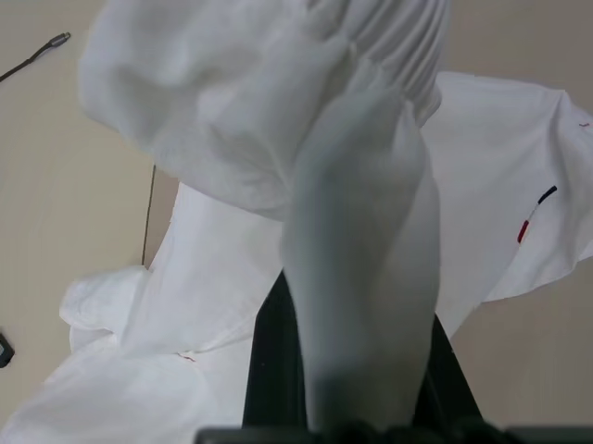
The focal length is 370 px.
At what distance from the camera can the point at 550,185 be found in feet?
0.630

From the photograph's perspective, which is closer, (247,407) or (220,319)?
(247,407)

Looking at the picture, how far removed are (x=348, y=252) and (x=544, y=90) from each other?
203mm

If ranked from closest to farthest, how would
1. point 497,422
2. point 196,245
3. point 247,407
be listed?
point 247,407 → point 497,422 → point 196,245

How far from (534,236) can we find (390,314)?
6.05 inches

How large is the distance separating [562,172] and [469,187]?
0.047 m

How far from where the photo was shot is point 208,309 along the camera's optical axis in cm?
20.8

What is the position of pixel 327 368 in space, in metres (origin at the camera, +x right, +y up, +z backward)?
(0.006, -0.028, -0.069)

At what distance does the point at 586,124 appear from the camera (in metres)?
0.196

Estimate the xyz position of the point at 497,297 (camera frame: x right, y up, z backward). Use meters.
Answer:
(0.105, -0.039, -0.188)

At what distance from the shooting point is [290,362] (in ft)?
0.223

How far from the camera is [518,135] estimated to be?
204 mm

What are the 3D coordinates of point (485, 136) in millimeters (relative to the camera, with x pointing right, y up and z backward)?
(111, 50, -210)

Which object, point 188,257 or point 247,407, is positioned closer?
point 247,407

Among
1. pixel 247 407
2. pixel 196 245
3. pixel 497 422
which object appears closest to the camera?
pixel 247 407

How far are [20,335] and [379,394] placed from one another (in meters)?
0.371

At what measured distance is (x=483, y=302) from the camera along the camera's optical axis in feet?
0.625

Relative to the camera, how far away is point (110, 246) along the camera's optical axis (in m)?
0.308

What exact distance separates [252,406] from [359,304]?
0.029 metres

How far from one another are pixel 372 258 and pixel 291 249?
0.018m

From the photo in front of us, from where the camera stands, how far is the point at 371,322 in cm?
7.4

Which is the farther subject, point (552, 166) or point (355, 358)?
point (552, 166)

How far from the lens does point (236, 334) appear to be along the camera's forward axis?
205mm
